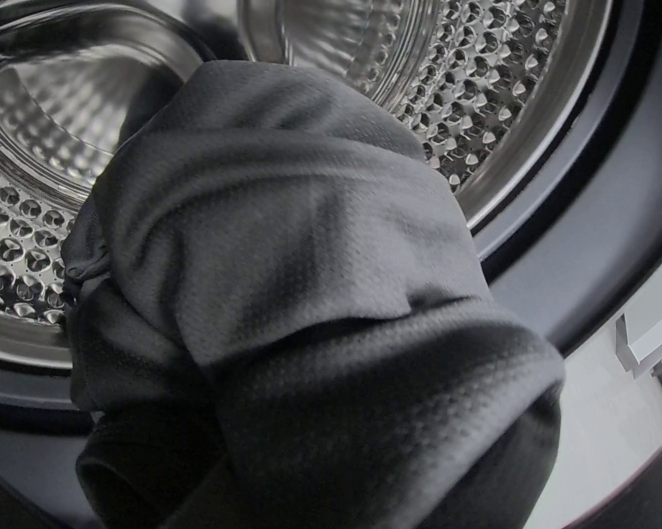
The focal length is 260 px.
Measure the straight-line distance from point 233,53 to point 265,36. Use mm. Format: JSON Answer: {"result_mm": 32}
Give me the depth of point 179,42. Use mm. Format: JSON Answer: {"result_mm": 135}
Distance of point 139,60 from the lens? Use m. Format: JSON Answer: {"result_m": 0.134}
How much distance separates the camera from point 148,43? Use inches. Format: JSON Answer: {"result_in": 4.9}
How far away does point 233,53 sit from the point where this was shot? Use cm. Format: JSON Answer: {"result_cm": 16.0}
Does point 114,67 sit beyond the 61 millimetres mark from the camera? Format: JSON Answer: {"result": true}
